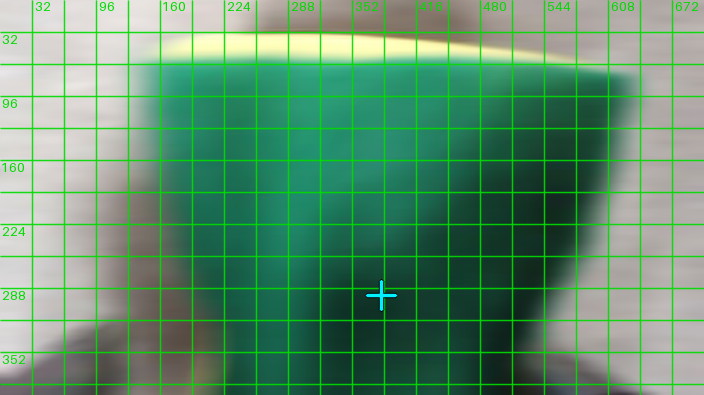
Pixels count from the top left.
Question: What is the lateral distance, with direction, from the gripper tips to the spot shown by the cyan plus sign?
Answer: right by 0.4 in

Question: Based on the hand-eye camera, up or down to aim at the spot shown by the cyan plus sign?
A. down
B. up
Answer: B

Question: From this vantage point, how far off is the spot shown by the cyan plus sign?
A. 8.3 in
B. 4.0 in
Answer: B

